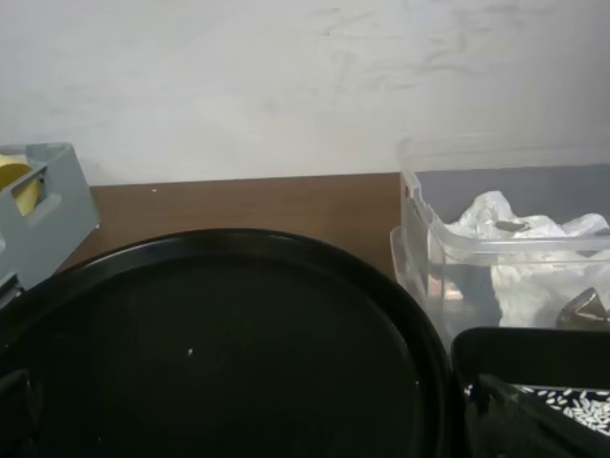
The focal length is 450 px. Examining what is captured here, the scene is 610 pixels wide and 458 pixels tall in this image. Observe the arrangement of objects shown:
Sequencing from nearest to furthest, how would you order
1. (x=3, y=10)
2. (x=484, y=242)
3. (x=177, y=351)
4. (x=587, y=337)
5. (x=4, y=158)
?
1. (x=484, y=242)
2. (x=587, y=337)
3. (x=177, y=351)
4. (x=4, y=158)
5. (x=3, y=10)

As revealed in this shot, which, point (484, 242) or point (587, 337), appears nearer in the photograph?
point (484, 242)

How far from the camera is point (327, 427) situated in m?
0.27

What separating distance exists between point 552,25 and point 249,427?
1.743ft

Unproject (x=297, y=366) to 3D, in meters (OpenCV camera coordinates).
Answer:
(-0.006, 0.098, 0.317)

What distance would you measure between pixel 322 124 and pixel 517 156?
0.784ft

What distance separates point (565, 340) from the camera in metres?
0.29

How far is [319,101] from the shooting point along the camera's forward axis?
57.4cm

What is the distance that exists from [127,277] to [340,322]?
215 millimetres

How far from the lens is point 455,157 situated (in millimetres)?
436

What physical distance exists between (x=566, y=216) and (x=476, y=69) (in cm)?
20.5

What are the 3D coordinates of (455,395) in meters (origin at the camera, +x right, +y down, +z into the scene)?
(0.088, 0.099, 0.275)

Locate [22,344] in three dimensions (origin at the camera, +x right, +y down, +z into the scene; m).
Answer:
(-0.235, 0.096, 0.344)

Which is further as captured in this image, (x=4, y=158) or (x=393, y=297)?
(x=4, y=158)

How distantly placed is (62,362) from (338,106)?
0.43 metres

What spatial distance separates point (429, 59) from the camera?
1.802ft

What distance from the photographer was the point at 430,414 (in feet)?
0.90

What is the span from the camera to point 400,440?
264mm

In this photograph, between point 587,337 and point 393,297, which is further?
point 393,297

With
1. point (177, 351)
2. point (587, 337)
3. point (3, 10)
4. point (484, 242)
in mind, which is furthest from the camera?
point (3, 10)

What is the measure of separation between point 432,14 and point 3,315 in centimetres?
53.9

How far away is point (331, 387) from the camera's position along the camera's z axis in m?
0.30

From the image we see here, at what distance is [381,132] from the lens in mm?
593
